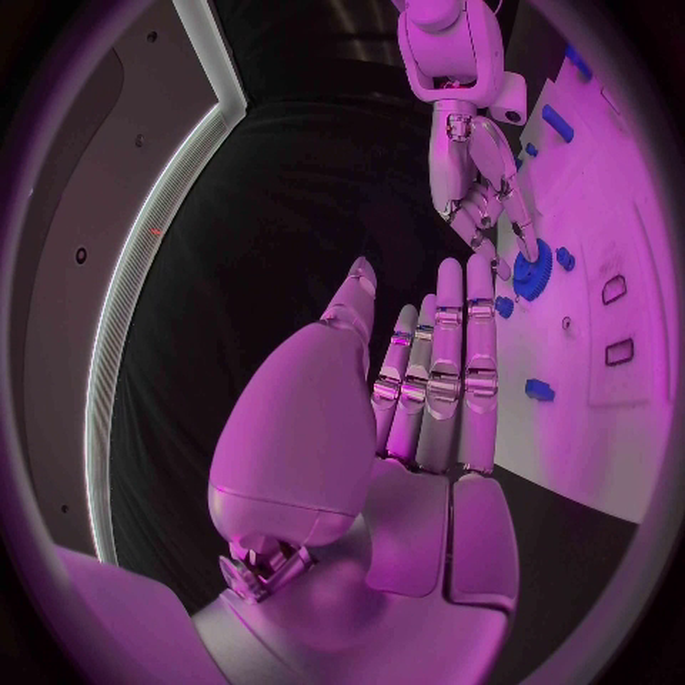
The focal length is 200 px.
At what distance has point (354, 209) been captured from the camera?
0.702 meters

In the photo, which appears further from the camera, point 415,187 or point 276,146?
point 276,146

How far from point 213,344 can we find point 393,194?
87.5 centimetres

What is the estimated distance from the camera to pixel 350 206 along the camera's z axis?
0.707 metres

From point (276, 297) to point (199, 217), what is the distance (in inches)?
29.91

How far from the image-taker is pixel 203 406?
62.1cm

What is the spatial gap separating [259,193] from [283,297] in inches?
20.24

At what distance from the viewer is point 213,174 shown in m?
0.904

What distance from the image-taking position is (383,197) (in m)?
0.698

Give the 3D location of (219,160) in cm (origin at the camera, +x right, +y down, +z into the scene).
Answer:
(-87.8, -100.7, 93.2)

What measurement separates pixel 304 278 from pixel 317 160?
54.1cm

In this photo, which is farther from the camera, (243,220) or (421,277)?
(243,220)

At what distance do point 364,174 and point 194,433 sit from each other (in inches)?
44.41

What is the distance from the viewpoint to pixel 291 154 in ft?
2.669

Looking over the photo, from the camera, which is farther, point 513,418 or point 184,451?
point 184,451

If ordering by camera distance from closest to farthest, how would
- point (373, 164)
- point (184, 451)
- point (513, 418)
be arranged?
point (513, 418), point (184, 451), point (373, 164)

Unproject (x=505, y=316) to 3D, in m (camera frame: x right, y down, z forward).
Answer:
(0.213, -0.028, 0.205)

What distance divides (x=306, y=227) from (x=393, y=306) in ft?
1.388

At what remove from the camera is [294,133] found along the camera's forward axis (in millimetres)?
856

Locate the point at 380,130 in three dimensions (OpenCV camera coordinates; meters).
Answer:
(0.180, -0.900, 0.780)

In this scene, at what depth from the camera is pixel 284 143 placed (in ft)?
2.779

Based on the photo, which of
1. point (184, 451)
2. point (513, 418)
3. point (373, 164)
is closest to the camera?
point (513, 418)

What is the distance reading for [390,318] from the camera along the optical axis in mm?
614
